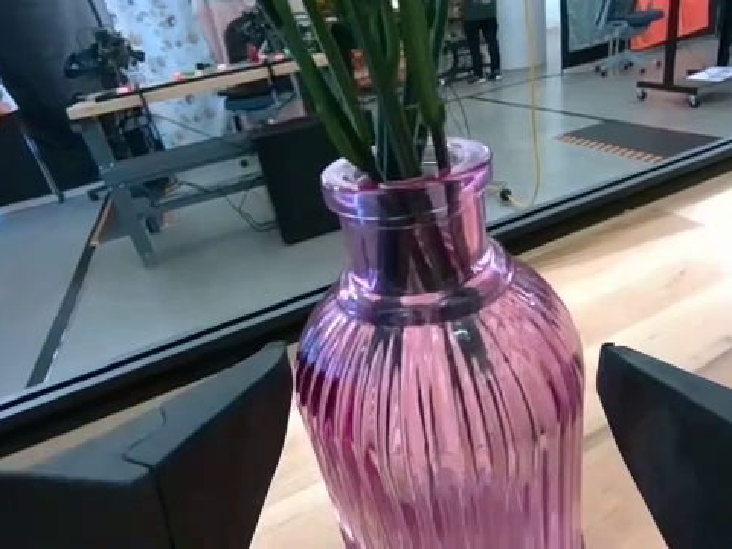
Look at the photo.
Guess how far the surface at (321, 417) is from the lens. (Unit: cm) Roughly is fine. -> Approximately 10 cm
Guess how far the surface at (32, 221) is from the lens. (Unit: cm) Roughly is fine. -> Approximately 387 cm
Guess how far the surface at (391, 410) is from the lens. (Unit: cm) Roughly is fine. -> Approximately 9 cm
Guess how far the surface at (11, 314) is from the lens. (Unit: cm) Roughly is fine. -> Approximately 249 cm
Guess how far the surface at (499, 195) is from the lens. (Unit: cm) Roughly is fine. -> Approximately 264 cm
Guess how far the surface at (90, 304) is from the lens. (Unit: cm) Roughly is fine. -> Approximately 243 cm
